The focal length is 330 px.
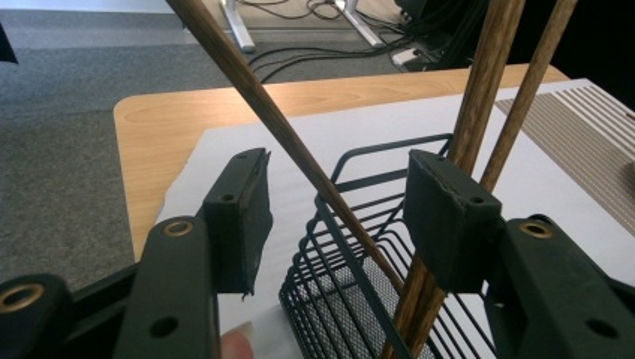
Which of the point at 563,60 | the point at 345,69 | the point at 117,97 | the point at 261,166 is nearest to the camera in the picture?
the point at 261,166

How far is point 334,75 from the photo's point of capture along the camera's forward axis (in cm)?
158.6

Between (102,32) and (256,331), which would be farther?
(102,32)

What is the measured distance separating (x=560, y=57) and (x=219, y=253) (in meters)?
1.71

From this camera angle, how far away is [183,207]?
25.6 cm

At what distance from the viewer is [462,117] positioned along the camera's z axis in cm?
14.7

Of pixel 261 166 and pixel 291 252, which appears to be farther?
pixel 291 252

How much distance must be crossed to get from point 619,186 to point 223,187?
0.53m

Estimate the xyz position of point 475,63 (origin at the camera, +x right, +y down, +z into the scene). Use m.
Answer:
(0.073, -0.053, 0.148)

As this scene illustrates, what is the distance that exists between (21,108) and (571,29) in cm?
202.3

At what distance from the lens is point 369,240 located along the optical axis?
153 mm

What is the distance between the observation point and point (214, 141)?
0.31 meters

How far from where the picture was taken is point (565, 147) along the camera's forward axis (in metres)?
0.44

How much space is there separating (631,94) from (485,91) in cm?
145.7

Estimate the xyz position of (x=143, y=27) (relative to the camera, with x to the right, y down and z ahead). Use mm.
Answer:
(-769, -673, 1432)

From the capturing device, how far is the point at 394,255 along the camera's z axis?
0.906 ft

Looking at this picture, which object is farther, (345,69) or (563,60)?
(345,69)

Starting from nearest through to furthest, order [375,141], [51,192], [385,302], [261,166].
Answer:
[261,166] → [385,302] → [375,141] → [51,192]

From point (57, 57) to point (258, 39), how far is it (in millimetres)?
839

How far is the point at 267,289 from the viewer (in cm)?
23.2

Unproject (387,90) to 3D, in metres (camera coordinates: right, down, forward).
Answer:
(0.103, -0.127, 0.465)

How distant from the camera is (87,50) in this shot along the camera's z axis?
1291 millimetres

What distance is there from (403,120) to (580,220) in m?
0.22
